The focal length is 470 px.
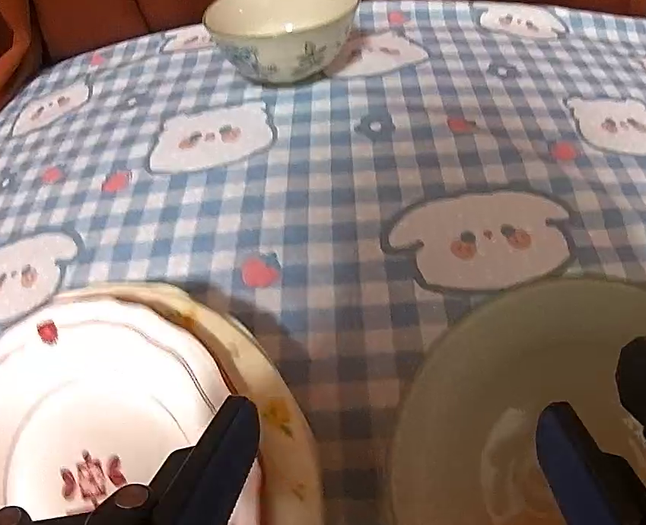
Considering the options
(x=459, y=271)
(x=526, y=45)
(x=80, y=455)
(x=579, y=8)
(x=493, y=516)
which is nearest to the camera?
(x=493, y=516)

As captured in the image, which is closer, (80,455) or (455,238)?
(80,455)

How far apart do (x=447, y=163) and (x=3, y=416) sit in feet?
1.020

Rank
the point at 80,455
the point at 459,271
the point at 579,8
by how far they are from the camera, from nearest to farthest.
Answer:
1. the point at 80,455
2. the point at 459,271
3. the point at 579,8

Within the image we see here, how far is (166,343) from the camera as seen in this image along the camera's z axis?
19.1 cm

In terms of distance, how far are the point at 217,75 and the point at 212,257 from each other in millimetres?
211

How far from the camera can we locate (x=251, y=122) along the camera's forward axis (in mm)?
354

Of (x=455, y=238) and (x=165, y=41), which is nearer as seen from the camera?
(x=455, y=238)

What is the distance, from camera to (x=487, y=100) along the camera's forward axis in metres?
0.348

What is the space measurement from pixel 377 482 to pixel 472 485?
0.072m

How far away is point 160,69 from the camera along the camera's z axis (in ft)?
1.392

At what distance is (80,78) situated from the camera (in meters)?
0.446

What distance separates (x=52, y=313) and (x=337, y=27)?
0.868 ft

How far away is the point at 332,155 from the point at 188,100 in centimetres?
15.6

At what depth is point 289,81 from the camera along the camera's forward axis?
0.382m

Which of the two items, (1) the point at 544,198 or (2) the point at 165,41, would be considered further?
(2) the point at 165,41

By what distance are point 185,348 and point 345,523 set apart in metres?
0.104

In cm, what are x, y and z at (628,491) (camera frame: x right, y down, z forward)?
(5.3, 4.1, 6.3)

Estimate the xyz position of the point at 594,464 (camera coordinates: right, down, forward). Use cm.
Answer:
(5.1, 3.9, 7.2)

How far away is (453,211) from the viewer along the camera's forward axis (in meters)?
0.282

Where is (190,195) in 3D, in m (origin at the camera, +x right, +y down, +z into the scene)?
(-0.092, -0.046, 0.314)

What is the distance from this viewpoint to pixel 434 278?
0.840ft

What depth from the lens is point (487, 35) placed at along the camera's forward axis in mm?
412
